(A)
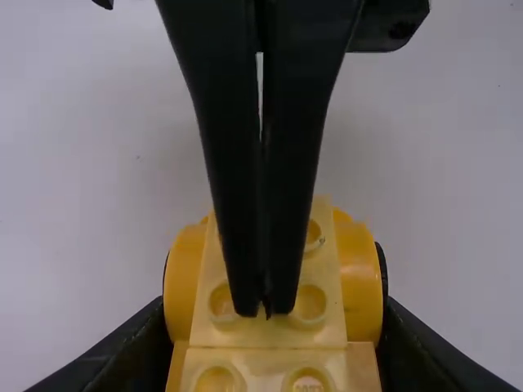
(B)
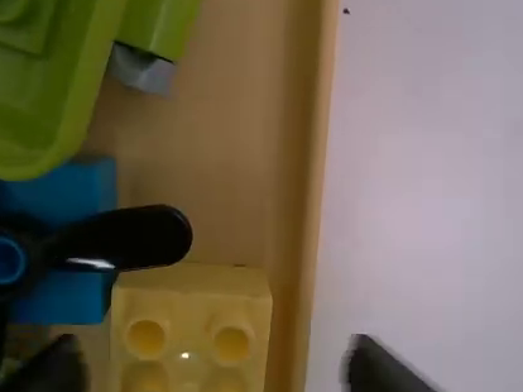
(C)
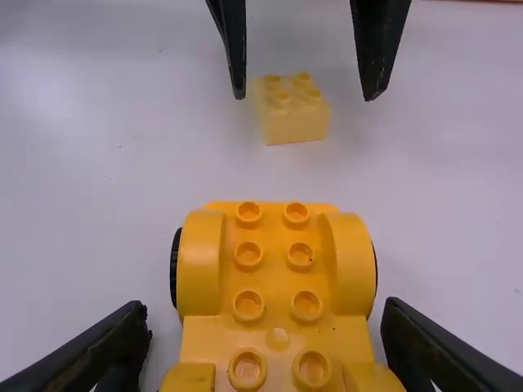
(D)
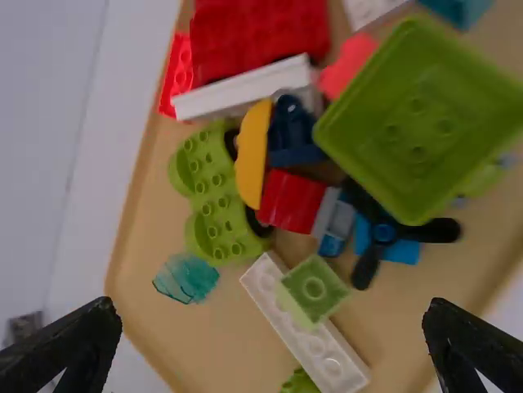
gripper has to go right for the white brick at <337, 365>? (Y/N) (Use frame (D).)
Y
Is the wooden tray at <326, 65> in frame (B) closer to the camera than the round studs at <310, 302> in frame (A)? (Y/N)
N
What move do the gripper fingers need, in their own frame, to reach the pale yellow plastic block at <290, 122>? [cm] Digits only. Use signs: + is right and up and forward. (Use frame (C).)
(1.3, 3.7, 9.3)
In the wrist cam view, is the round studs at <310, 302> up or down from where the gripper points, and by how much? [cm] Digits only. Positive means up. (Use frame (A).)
2.2
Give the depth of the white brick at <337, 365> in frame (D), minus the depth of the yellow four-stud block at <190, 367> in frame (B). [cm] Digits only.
9.2
